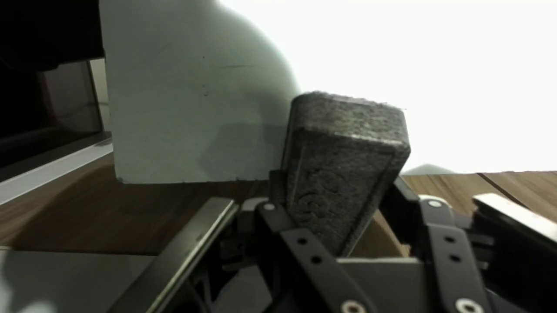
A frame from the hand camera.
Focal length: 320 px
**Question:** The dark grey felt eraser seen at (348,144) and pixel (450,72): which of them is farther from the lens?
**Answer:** Pixel (450,72)

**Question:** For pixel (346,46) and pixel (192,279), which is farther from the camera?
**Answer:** Pixel (346,46)

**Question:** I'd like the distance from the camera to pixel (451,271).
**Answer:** 8.0 cm

